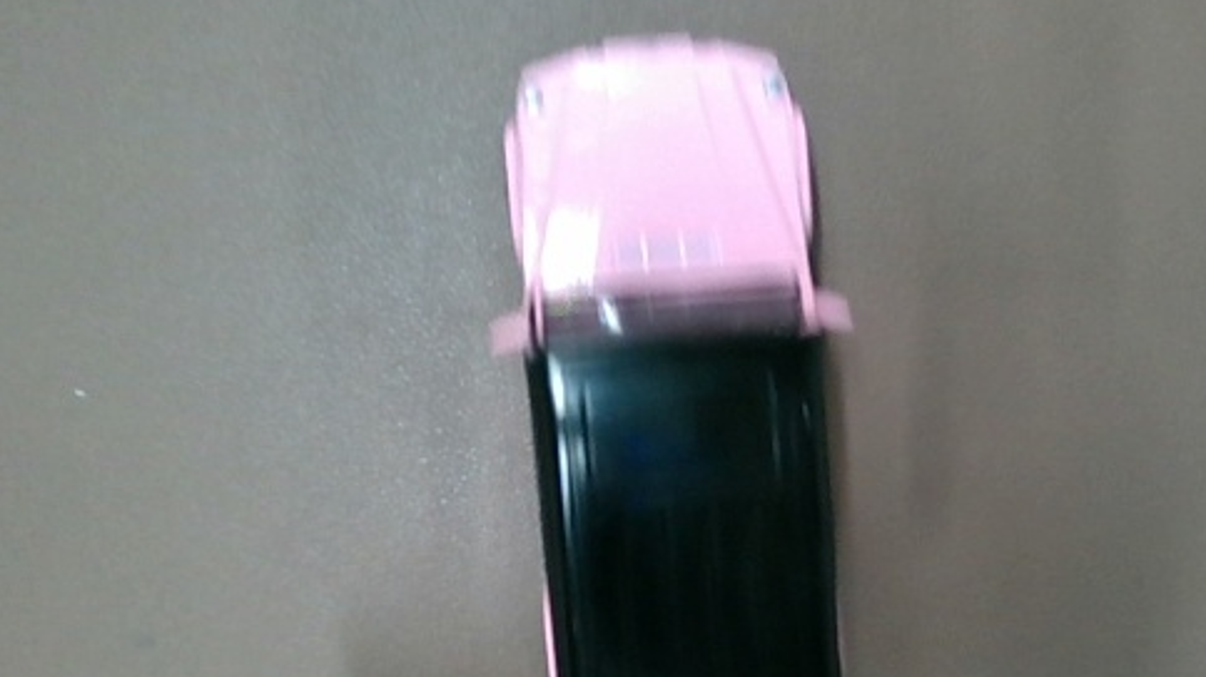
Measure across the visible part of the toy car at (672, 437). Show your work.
Real span ~ 4.8 cm
Endpoints: (533, 436), (827, 439)
Span in the image = sqrt((827 - 533)**2 + (439 - 436)**2) = 294 px
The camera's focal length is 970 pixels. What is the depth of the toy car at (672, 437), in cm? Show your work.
Distance from the camera = focal length * real span / span in the image = 970 * 4.8 / 294 = 15.8 cm
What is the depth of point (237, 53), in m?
0.17
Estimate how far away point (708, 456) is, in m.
0.16
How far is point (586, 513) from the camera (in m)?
0.15
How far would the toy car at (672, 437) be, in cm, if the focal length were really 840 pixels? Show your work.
Distance from the camera = focal length * real span / span in the image = 840 * 4.8 / 294 = 13.7 cm
